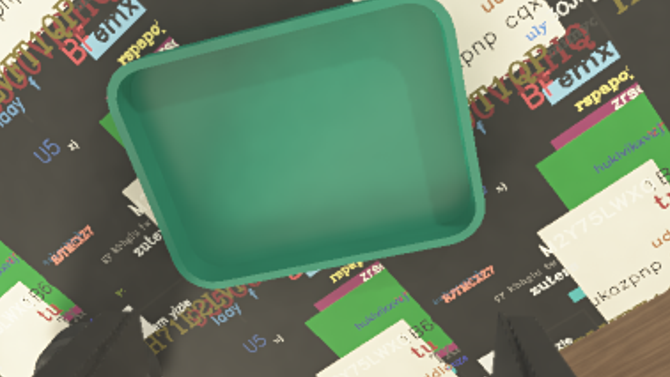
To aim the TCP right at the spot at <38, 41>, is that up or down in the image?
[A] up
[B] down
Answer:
A
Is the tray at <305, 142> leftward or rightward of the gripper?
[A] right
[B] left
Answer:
B
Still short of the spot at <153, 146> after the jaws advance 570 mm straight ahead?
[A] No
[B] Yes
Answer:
A
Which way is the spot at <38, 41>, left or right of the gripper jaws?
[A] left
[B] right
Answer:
A
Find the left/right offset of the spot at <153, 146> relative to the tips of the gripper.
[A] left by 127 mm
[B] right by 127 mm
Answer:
A
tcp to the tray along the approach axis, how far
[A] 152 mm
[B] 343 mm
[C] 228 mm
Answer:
C
